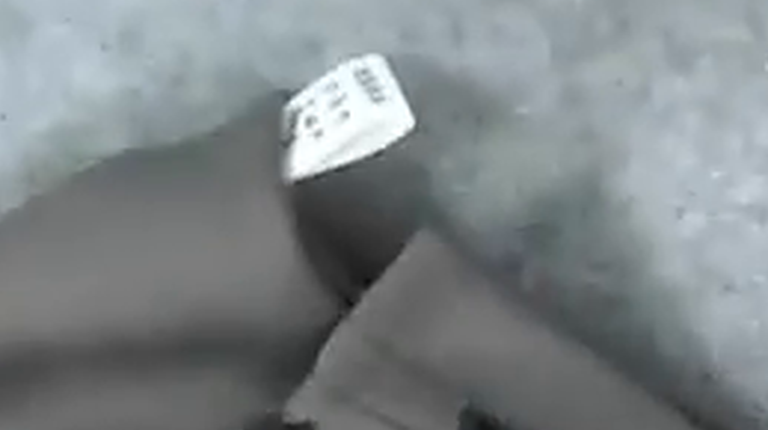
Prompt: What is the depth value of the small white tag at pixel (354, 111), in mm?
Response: 149

